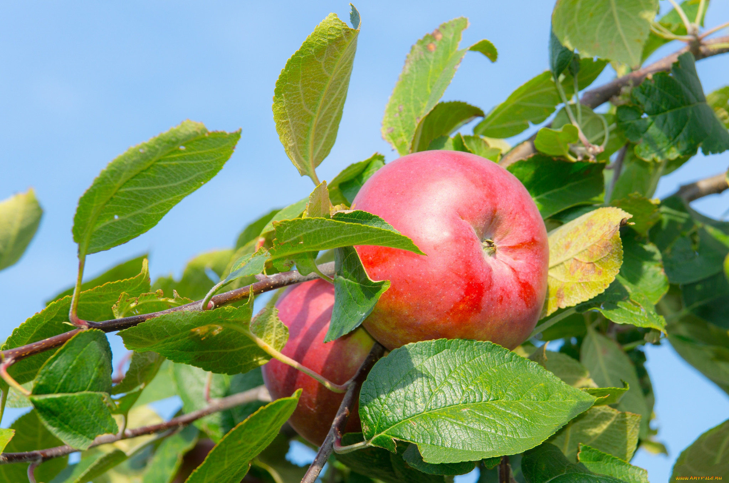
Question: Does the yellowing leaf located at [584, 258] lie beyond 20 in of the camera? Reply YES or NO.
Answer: NO

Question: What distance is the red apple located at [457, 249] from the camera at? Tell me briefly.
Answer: The camera sees the red apple located at [457, 249] at a depth of 11.0 in.

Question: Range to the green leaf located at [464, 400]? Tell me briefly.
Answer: In this image, the depth of the green leaf located at [464, 400] is roughly 10.8 in.

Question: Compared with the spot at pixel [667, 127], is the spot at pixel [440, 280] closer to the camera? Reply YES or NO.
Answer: YES

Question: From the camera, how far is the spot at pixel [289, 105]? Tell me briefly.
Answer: The z-distance from the camera to the spot at pixel [289, 105] is 11.6 in.

